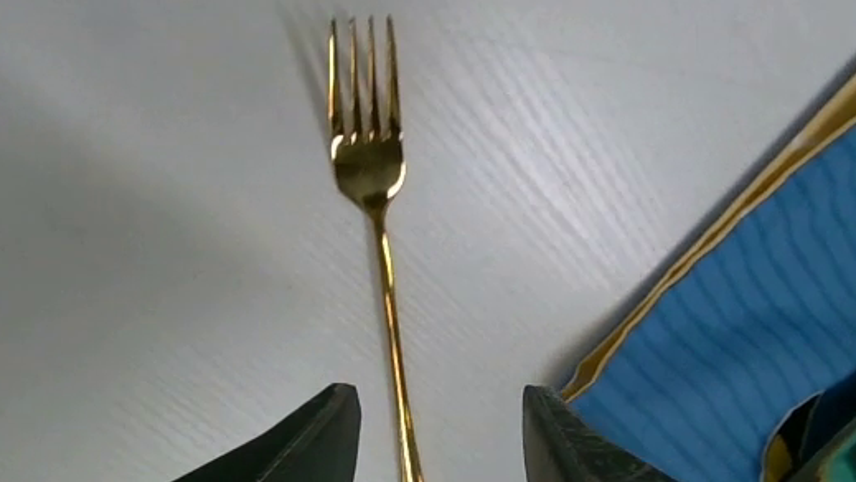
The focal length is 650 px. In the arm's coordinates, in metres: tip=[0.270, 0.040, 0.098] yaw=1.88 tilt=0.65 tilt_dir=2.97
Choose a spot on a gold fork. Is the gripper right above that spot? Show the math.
Gold fork: at (366, 155)
Spot straight below the gripper: (361, 294)
Gap right in the image ≈ 0.004 m
Gap up in the image ≈ 0.048 m
Image right, in the arm's axes = (cos(yaw), sin(yaw)) = (cos(1.88), sin(1.88)) = (-0.304, 0.953)
Image up, in the arm's axes = (-sin(yaw), cos(yaw)) = (-0.953, -0.304)
Move = gap right × image right + gap up × image up = 0.004 × (-0.304, 0.953) + 0.048 × (-0.953, -0.304) = (-0.047, -0.011) m
New position = tip + move = (0.270, 0.040) + (-0.047, -0.011) = (0.223, 0.029) m
Length of the move = √((-0.047)² + (-0.011)²) = 0.048 m
Lined up (within 0.02 m)? 0.048 ≥ 0.02, so no
